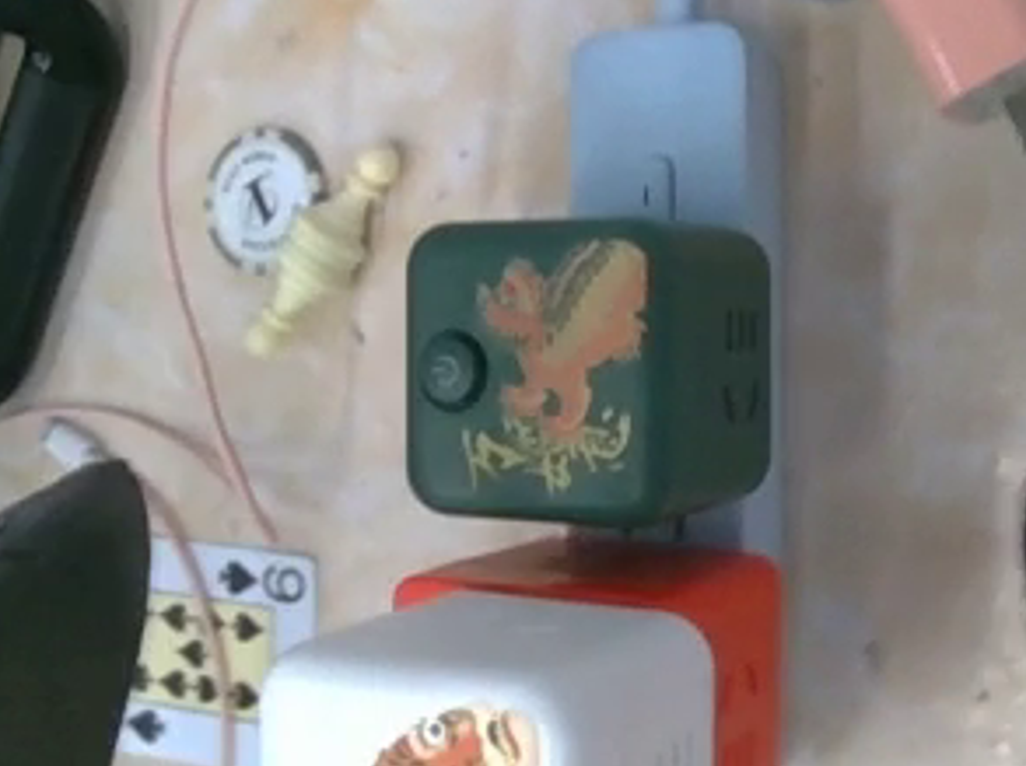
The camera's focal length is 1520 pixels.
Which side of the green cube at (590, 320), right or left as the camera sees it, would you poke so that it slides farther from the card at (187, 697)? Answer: Left.
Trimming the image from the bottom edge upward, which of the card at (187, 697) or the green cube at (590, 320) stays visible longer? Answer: The green cube.
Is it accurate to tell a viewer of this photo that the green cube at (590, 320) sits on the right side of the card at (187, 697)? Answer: Yes.
